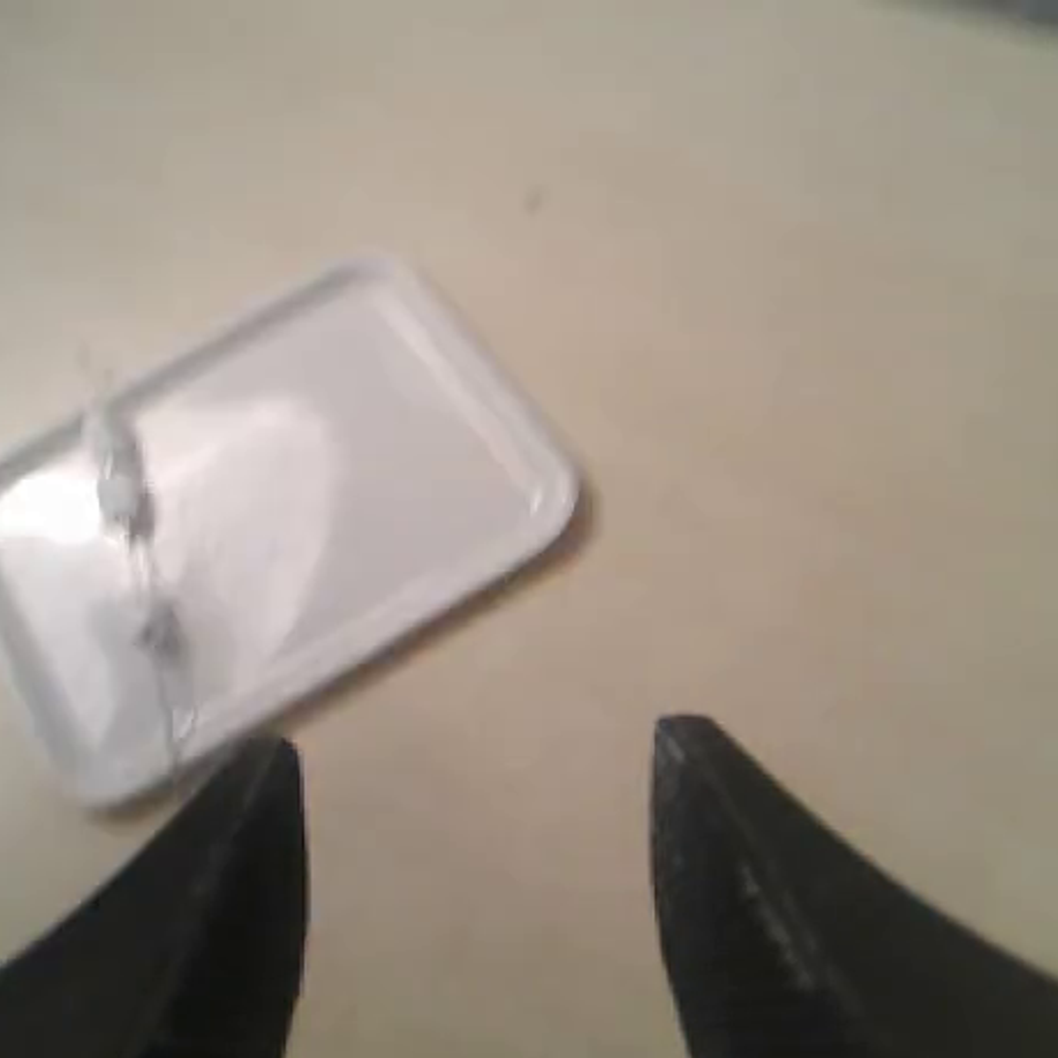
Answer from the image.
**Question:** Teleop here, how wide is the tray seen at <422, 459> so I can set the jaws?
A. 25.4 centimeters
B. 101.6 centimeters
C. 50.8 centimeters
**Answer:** A

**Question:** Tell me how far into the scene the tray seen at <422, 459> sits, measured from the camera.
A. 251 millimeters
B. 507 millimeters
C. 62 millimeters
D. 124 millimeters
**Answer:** B

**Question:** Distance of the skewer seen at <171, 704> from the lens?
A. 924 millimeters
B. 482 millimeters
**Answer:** B

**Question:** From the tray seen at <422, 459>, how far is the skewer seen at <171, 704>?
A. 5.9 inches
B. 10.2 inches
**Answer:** A

